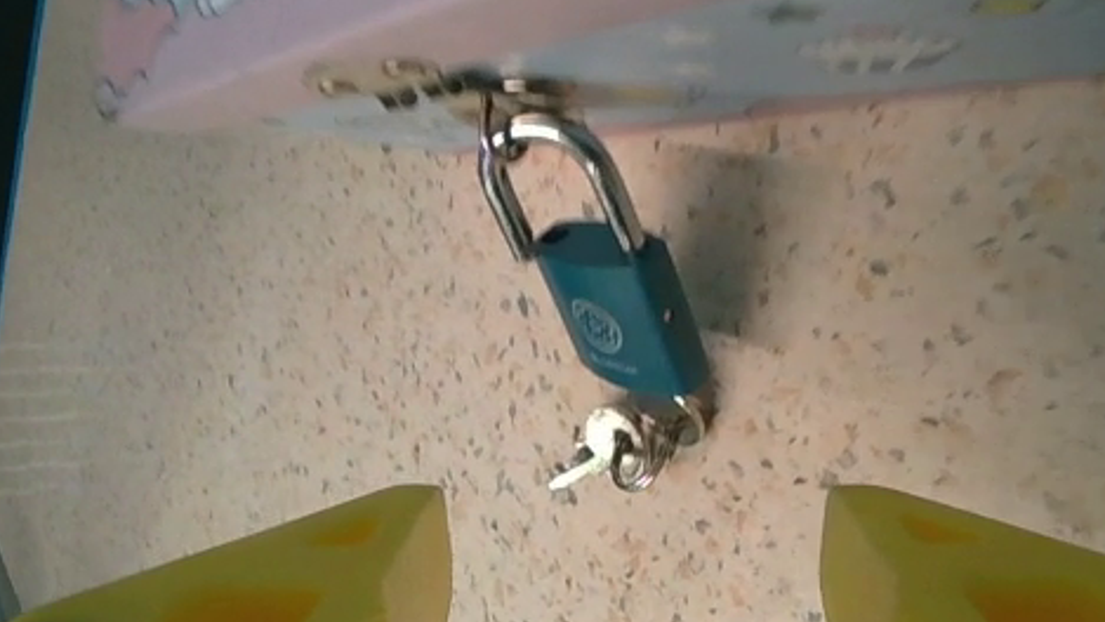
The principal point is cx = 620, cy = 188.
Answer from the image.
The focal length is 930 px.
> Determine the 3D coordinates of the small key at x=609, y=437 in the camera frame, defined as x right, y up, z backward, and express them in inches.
-0.1, -1.7, -6.3
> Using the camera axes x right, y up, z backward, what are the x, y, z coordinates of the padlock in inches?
-0.1, -0.5, -5.2
